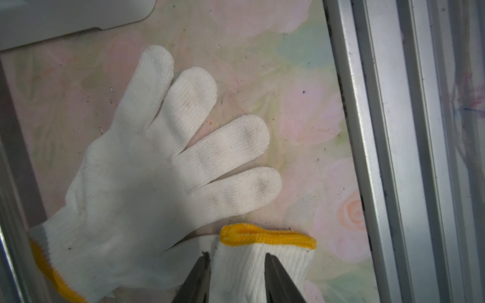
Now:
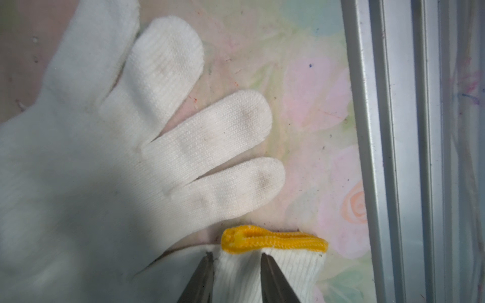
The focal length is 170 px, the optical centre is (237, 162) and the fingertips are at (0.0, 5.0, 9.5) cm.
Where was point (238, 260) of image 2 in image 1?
[233, 252]
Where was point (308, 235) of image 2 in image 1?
[298, 233]
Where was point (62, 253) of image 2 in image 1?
[118, 230]
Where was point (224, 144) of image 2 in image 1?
[231, 156]
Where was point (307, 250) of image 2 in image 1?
[296, 246]
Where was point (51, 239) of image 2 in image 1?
[113, 219]
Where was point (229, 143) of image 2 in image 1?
[235, 156]
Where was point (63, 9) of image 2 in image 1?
[128, 69]
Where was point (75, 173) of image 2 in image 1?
[129, 175]
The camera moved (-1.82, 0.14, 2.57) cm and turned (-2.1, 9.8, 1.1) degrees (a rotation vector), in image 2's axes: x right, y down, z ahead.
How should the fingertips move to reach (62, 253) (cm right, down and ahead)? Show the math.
In image 1: (118, 230)
Lens distortion: small
Without the rotation = (118, 230) rotated by (2.1, -9.8, -1.1) degrees = (72, 235)
Shift in y = 235 - 253 = -18 px
Pixels from centre = 235 - 162 = 73 px
Depth = (focal length · move down - pixels from centre · move ahead) / shift = (170 · 0.14 - 73 · 2.57) / (-18) = (23.8 - 187.61) / (-18) = -163.81 / (-18) = 9.1 cm
Right of the camera ≈ -9.4 cm
Down from the camera ≈ 4.6 cm
Offset = (right, down, depth) - fingertips = (-9.4, 4.6, 9.1) - (0.0, 5.0, 9.5) = (-9.4, -0.4, -0.4) cm
Between the fingers? no
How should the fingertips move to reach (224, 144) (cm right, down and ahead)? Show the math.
In image 1: (231, 156)
Lens distortion: small
Without the rotation = (231, 156) rotated by (2.1, -9.8, -1.1) degrees = (201, 150)
Shift in x = 201 - 224 = -23 px
Pixels from centre = 201 - 237 = -36 px
Depth = (focal length · move right - pixels from centre · move ahead) / shift = (170 · (-1.82) - (-36) · 2.57) / (-23) = (-309.4 - (-92.52)) / (-23) = -216.88 / (-23) = 9.4 cm
Right of the camera = (x - centre x) · depth / focal length = (224 - 237) · 9.4 / 170 = -0.7 cm
Down from the camera = (y - centre y) · depth / focal length = (144 - 162) · 9.4 / 170 = -1.0 cm
Offset = (right, down, depth) - fingertips = (-0.7, -1.0, 9.4) - (0.0, 5.0, 9.5) = (-0.7, -6.0, -0.1) cm
Between the fingers? no
